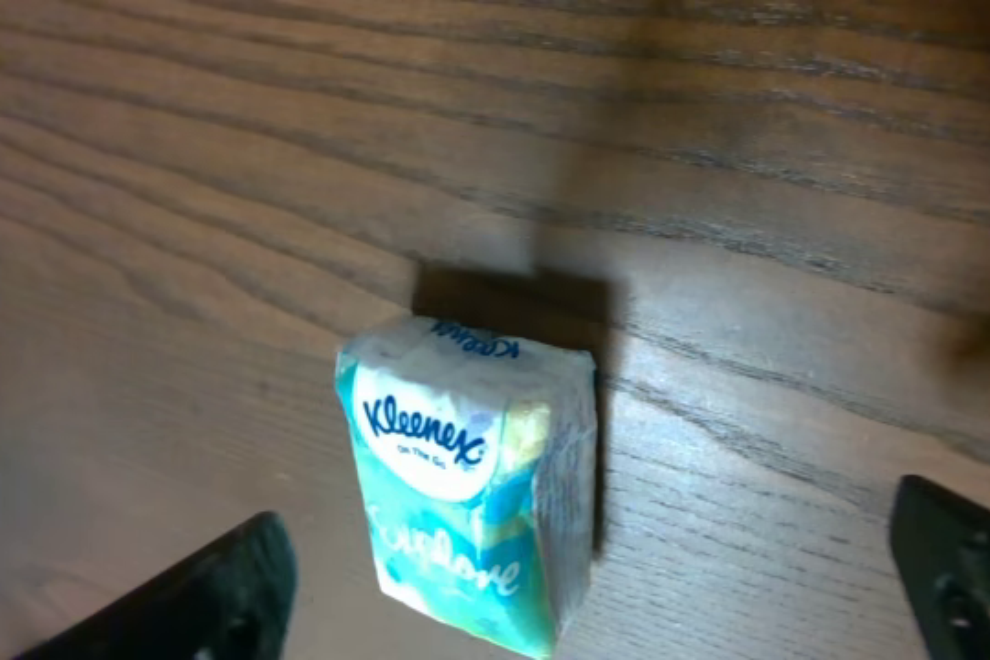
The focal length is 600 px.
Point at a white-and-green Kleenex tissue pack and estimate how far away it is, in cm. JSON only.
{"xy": [464, 400], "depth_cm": 11.2}
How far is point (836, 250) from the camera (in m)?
0.104
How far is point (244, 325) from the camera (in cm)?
17.0
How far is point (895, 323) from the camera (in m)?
0.106
